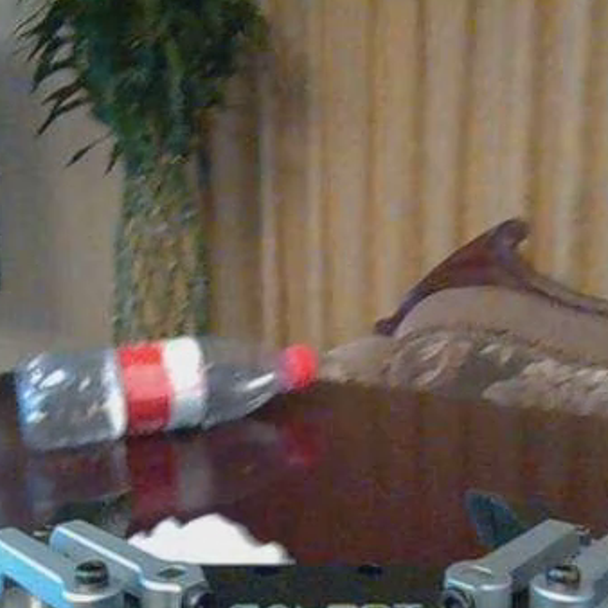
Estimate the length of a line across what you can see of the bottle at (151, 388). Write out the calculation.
Real span ≈ 21.4 cm
Opposite edges: (18, 404), (316, 370)
Span in pixels = sqrt((316 - 18)^2 + (404 - 370)^2) = 300 px
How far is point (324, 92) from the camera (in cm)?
244.2
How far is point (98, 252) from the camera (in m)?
2.970
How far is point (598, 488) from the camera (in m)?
0.371
